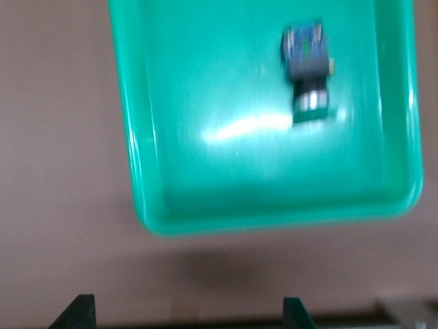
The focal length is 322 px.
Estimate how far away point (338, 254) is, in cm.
30.2
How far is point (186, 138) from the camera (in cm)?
30.9
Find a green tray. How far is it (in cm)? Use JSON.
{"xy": [278, 216], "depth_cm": 28.5}
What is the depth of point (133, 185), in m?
0.30
